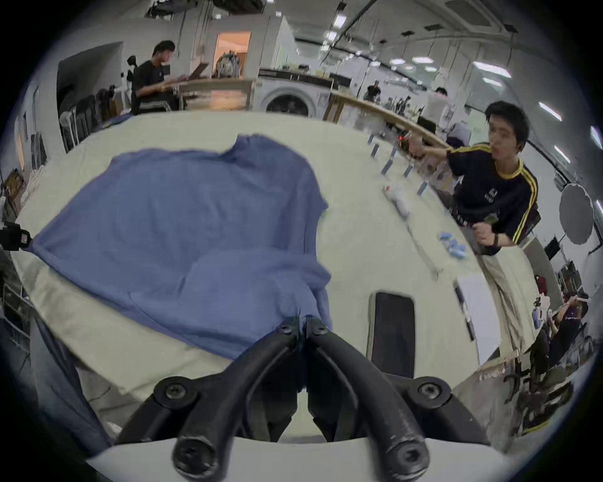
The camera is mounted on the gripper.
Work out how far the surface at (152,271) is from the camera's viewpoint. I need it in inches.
Seen from the camera, the surface at (152,271) lies at a depth of 7.6 inches.
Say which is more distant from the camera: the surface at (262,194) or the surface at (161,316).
Looking at the surface at (262,194) and the surface at (161,316), the one further back is the surface at (262,194).
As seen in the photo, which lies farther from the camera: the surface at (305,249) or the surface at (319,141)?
Of the two, the surface at (305,249) and the surface at (319,141), the farther is the surface at (319,141).
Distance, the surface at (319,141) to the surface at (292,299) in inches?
As the crow flies, the surface at (319,141) to the surface at (292,299) is 22.8 inches.
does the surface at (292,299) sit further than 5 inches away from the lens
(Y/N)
Y.
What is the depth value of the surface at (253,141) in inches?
The camera is separated from the surface at (253,141) by 14.9 inches.
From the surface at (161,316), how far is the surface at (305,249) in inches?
Measured point to point, the surface at (161,316) and the surface at (305,249) are 8.4 inches apart.
